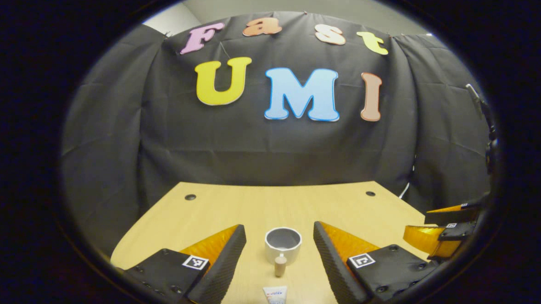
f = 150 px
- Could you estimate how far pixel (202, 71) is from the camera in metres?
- The range from the camera to pixel (202, 71) is 0.554 m.
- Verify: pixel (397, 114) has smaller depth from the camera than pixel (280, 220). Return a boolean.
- false
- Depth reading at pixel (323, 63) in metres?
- Pixel (323, 63) is at a depth of 0.540 m.
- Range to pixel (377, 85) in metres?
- Seen from the camera, pixel (377, 85) lies at a depth of 0.550 m.
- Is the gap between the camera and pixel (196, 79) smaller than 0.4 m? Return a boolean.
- false
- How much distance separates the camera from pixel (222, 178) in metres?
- From the look of it, pixel (222, 178) is 0.662 m from the camera.
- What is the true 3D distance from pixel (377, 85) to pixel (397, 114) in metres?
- Between pixel (377, 85) and pixel (397, 114), the distance is 0.220 m.
